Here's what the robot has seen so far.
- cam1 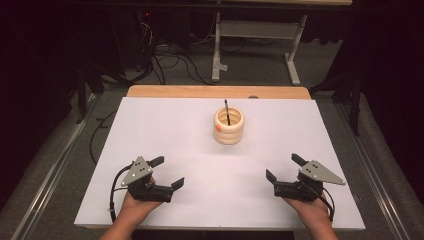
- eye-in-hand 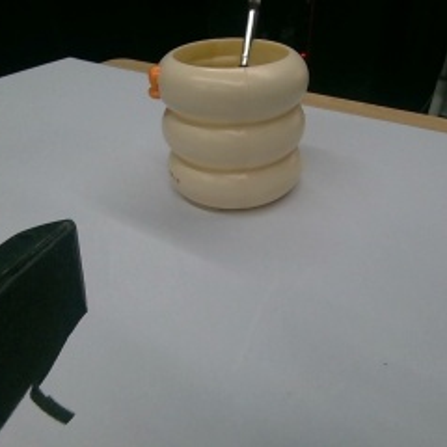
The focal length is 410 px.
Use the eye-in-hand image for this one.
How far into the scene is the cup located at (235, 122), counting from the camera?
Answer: 24.8 centimetres
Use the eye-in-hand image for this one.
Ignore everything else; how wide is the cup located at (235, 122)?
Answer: 9.6 centimetres
